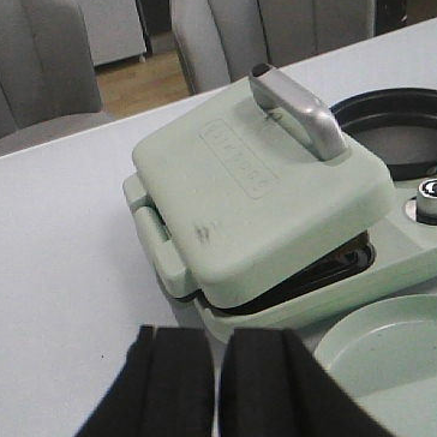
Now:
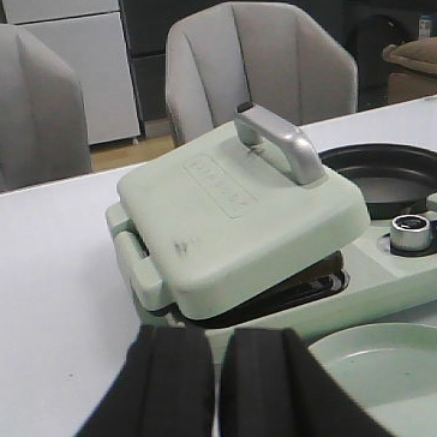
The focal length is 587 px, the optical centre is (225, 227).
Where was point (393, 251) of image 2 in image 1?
[419, 218]
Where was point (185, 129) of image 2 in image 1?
[194, 61]
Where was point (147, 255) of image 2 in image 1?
[168, 236]
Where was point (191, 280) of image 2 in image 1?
[215, 271]
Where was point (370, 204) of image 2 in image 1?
[395, 167]
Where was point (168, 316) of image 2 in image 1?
[195, 301]
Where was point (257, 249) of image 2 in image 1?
[281, 236]
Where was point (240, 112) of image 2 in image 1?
[256, 76]
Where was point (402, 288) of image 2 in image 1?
[430, 260]
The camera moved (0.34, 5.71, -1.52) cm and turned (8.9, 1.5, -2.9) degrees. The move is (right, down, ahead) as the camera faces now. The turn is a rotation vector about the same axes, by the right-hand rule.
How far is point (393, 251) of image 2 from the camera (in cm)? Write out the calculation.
Same point in image 1: (419, 218)
Lens distortion: small
Without the rotation = (419, 218) rotated by (-8.9, -1.5, 2.9) degrees = (402, 319)
Shift in y = 319 - 251 = 68 px
Pixels from centre = 319 - 227 = 92 px
Depth = (focal length * move down - pixels from centre * move ahead) / shift = (587 * 5.71 - 92 * (-1.52)) / 68 = (3351.77 - (-139.84)) / 68 = 3491.61 / 68 = 51.3 cm
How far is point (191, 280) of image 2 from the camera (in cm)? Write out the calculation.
Same point in image 1: (215, 271)
Lens distortion: small
Without the rotation = (215, 271) rotated by (-8.9, -1.5, 2.9) degrees = (195, 364)
Shift in y = 364 - 280 = 84 px
Pixels from centre = 364 - 227 = 137 px
Depth = (focal length * move down - pixels from centre * move ahead) / shift = (587 * 5.71 - 137 * (-1.52)) / 84 = (3351.77 - (-208.24)) / 84 = 3560.01 / 84 = 42.4 cm
